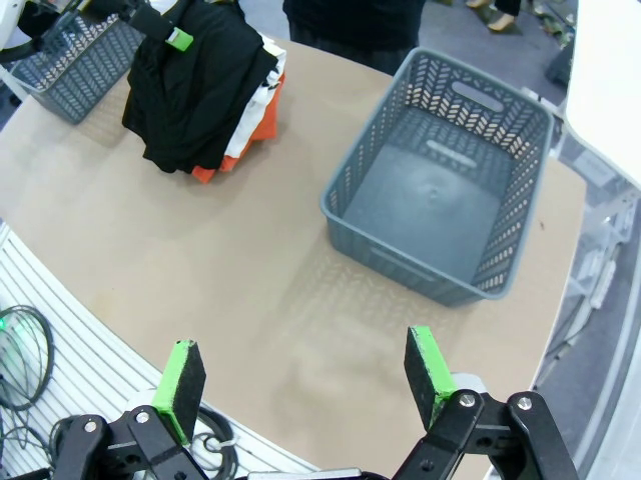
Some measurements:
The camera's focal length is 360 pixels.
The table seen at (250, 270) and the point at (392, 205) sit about 21.6 cm from each other.
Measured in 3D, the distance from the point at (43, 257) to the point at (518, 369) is 77.0 cm.
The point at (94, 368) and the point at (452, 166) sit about 73.4 cm from each other.
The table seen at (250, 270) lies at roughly 48.8 cm from the camera.
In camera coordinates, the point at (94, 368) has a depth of 58.4 cm.
